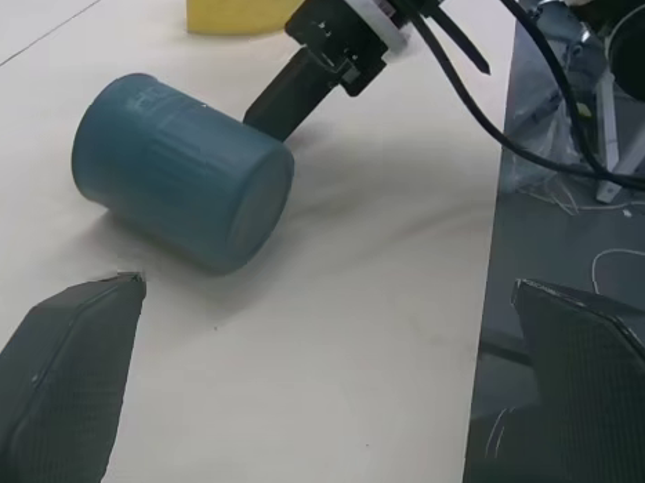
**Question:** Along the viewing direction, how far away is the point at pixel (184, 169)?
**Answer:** 25.7 cm

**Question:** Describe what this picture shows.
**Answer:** A blue cylindrical object is tilted over a white tabletop next to a black robotic gripper with cables, with dark gripper fingers at the lower left and right.

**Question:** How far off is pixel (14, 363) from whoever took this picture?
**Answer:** 6.3 cm

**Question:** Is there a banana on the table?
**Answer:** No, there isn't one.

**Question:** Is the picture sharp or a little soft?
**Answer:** The picture is a little soft, with fine details looking slightly blurred.

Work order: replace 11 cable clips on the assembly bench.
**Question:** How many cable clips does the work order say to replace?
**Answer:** 11 cable clips

